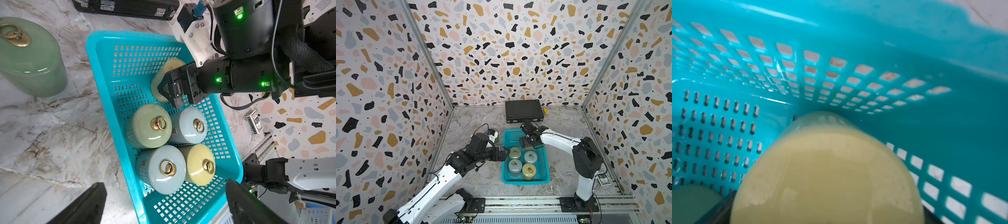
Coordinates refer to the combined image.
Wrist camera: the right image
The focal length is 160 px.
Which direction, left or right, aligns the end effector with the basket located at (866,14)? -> Right
